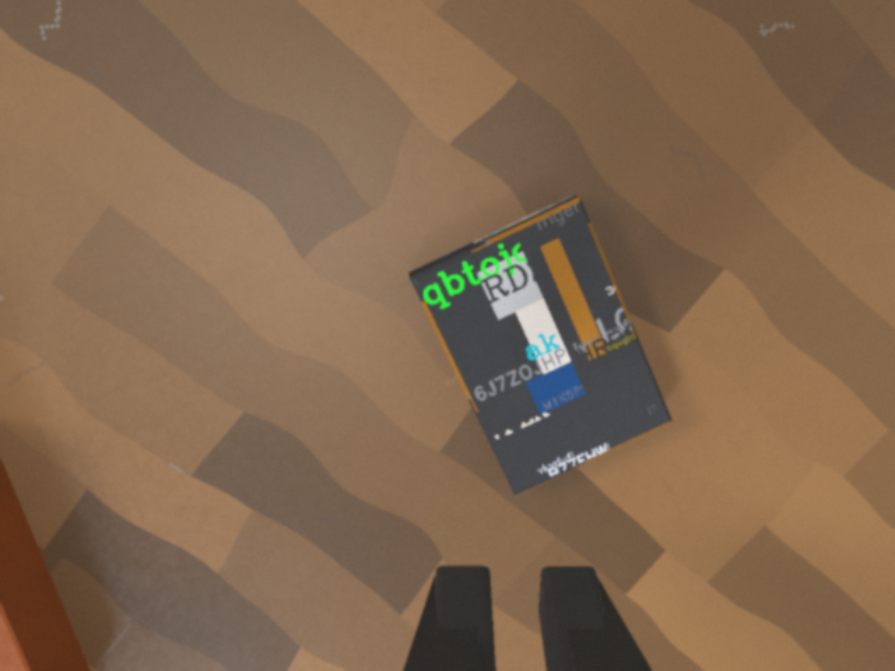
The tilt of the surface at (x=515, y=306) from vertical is 90 degrees.
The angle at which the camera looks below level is 77 degrees.
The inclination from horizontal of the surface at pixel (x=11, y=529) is 90 degrees.
